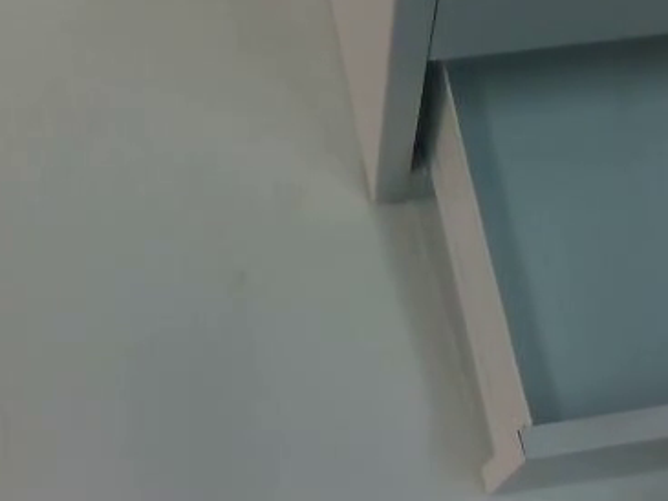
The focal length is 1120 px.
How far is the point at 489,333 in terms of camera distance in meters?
0.439

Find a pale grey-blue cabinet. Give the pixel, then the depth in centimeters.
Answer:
(410, 10), 40.8 centimeters

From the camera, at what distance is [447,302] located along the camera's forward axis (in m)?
0.497

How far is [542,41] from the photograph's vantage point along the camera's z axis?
0.439 m

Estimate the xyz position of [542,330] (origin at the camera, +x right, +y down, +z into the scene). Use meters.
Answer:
(0.089, 0.034, 0.479)

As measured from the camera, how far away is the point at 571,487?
17.94 inches

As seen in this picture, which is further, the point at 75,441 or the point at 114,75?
the point at 114,75

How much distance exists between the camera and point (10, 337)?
0.481 metres

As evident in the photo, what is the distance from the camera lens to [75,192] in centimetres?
51.9

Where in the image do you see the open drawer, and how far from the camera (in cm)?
(657, 249), 49.9 cm

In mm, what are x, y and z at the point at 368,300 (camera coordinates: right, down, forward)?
(15, 22, 496)

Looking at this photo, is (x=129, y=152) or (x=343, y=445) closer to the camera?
(x=343, y=445)

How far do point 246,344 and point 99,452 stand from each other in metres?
0.077

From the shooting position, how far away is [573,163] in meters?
0.509

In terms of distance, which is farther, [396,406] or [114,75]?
[114,75]

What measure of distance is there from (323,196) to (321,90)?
0.202ft

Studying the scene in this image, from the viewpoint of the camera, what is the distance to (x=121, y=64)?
1.829 ft

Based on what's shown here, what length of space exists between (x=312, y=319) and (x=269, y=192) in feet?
0.225

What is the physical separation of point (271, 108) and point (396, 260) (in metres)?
0.102
